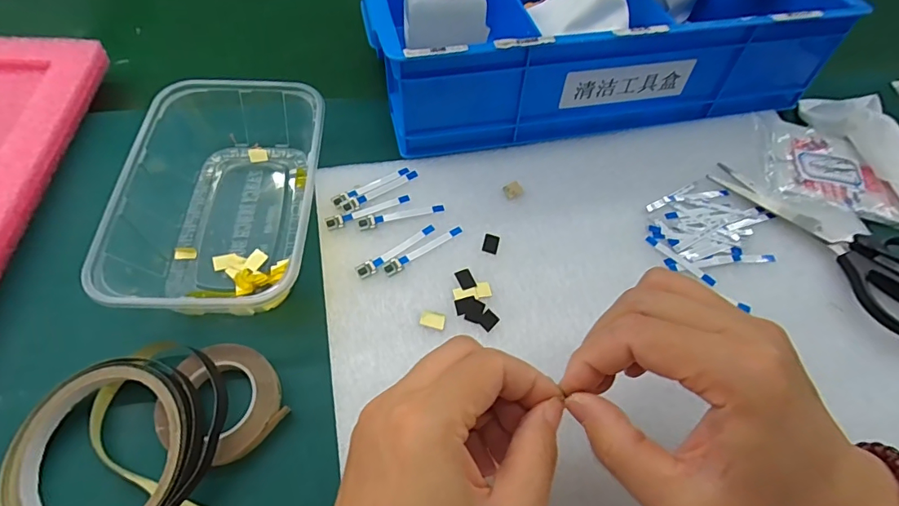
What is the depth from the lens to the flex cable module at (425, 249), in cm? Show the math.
Edges: (384, 272), (461, 227)
Real span across the line of sight ≈ 5.9 cm
Span in pixels = √((461 − 384)² + (272 − 227)²) = 89 px
Focal length ≈ 470 px
Depth = focal length × real span / span in pixels = 470 × 5.9 / 89 = 31.2 cm
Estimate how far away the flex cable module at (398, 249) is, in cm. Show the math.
Edges: (357, 274), (435, 229)
Real span across the line of sight ≈ 5.9 cm
Span in pixels = √((435 − 357)² + (274 − 229)²) = 90 px
Depth = focal length × real span / span in pixels = 470 × 5.9 / 90 = 30.8 cm
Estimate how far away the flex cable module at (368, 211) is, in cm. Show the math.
Edges: (325, 224), (409, 200)
Real span across the line of sight ≈ 6.0 cm
Span in pixels = √((409 − 325)² + (224 − 200)²) = 87 px
Depth = focal length × real span / span in pixels = 470 × 6.0 / 87 = 32.4 cm
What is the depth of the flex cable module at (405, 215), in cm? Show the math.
Edges: (358, 225), (443, 205)
Real span across the line of sight ≈ 6.0 cm
Span in pixels = √((443 − 358)² + (225 − 205)²) = 87 px
Depth = focal length × real span / span in pixels = 470 × 6.0 / 87 = 32.4 cm
